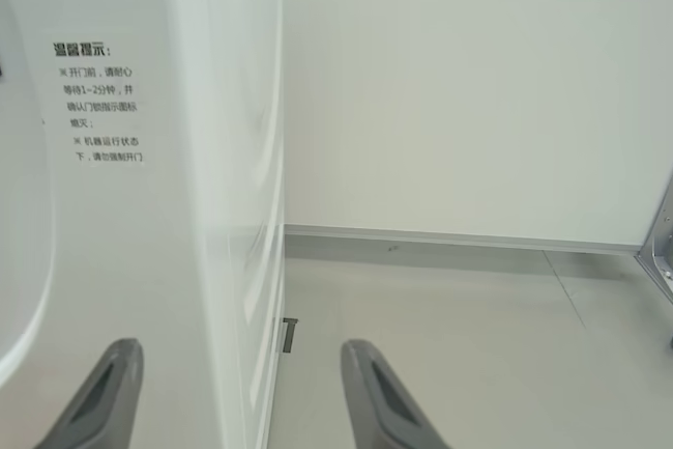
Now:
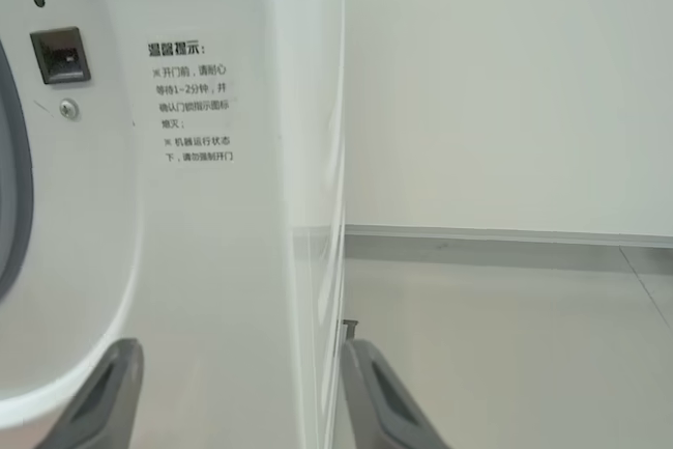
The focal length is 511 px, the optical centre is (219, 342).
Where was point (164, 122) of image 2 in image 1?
[72, 121]
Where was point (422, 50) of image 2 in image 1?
[359, 57]
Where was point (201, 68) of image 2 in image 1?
[107, 70]
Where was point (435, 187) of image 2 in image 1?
[372, 190]
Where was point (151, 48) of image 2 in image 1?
[57, 47]
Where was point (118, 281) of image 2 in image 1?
[37, 278]
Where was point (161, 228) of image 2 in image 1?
[75, 226]
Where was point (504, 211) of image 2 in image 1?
[437, 215]
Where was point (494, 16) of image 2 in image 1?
[426, 27]
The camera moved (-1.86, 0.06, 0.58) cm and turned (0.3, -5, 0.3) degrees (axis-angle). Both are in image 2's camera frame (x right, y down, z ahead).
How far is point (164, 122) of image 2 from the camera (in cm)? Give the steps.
In image 1: (72, 121)
Lens distortion: small
With the camera's turn undone = (72, 121) rotated by (-0.3, 5, -0.3) degrees = (118, 129)
Shift in x = 118 − 164 = -46 px
Pixels from centre = 118 − 219 = -101 px
Depth = (focal length × move right − pixels from centre × move ahead) ÷ shift = (511 × (-1.86) − (-101) × 0.58) ÷ (-46) = (-950.46 − (-58.58)) ÷ (-46) = -891.88 ÷ (-46) = 19.4 cm
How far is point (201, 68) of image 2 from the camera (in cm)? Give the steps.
In image 1: (107, 70)
Lens distortion: small
With the camera's turn undone = (107, 70) rotated by (-0.3, 5, -0.3) degrees = (152, 78)
Shift in x = 152 − 201 = -49 px
Pixels from centre = 152 − 219 = -67 px
Depth = (focal length × move right − pixels from centre × move ahead) ÷ shift = (511 × (-1.86) − (-67) × 0.58) ÷ (-49) = (-950.46 − (-38.86)) ÷ (-49) = -911.6 ÷ (-49) = 18.6 cm
